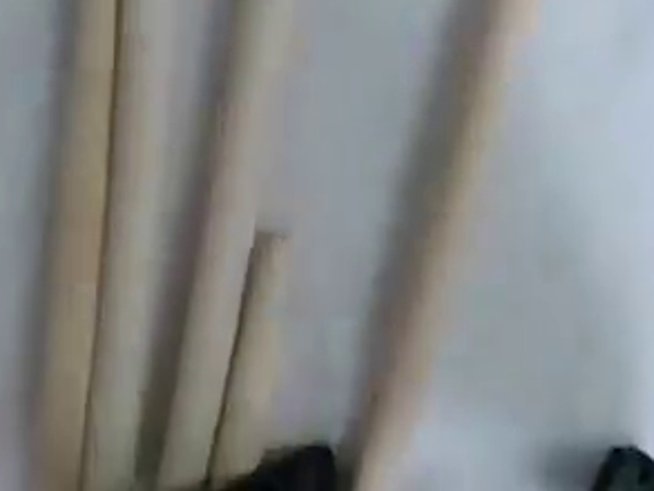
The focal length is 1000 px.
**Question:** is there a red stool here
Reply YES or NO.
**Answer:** NO

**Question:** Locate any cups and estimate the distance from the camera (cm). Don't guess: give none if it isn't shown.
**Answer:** none

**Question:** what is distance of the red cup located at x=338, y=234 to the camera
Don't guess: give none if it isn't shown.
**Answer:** none

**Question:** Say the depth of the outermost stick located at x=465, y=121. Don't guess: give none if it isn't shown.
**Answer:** It's roughly 11.9 cm from the lens.

